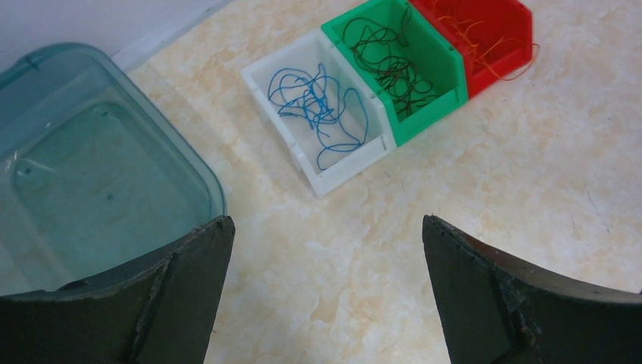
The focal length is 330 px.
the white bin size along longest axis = 18.4cm
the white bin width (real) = 11.8cm
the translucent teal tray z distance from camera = 44.3cm
